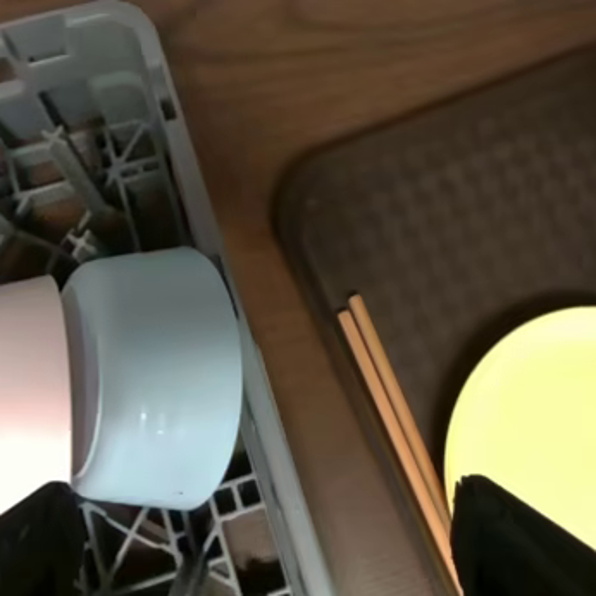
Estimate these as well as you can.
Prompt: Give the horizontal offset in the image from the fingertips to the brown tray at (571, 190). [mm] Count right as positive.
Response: +200

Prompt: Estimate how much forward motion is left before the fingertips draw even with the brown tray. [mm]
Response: 280

